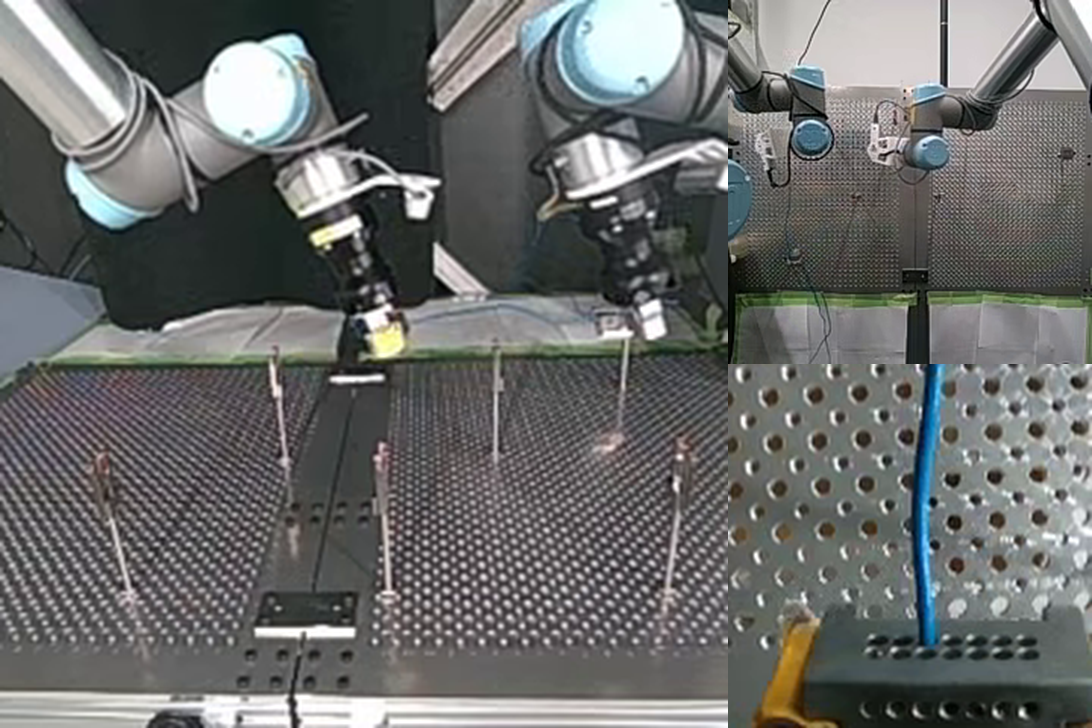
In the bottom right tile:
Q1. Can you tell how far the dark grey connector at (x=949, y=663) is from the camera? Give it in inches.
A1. Roughly 4.4 inches.

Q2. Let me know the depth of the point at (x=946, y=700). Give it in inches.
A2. Roughly 4.3 inches.

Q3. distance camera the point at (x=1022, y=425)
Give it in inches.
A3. Roughly 15.1 inches.

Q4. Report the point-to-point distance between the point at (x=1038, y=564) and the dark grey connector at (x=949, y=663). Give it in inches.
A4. Roughly 11.1 inches.

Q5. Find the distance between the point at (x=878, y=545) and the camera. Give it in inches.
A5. Roughly 15.3 inches.

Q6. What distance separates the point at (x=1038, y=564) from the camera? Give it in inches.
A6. Roughly 15.3 inches.

